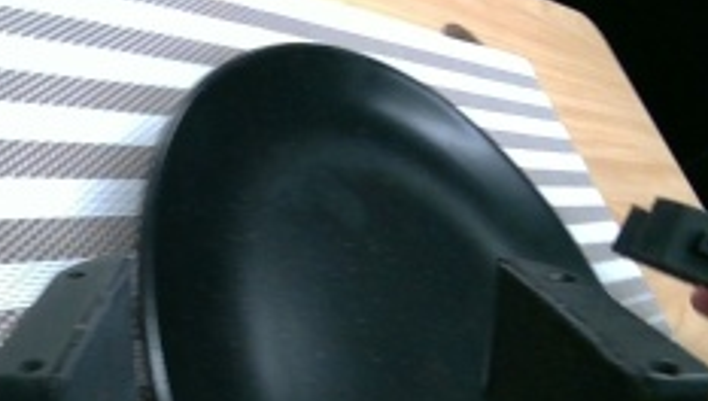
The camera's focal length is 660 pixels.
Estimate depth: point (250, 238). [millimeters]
It's 184 millimeters away.
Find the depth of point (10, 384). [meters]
About 0.063 meters from the camera.
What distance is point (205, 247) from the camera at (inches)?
Roughly 6.6 inches from the viewpoint.
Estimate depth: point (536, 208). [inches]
The depth is 10.9 inches.
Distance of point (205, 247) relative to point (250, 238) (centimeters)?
My estimate is 1.9 centimeters.
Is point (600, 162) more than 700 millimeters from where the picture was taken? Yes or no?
no
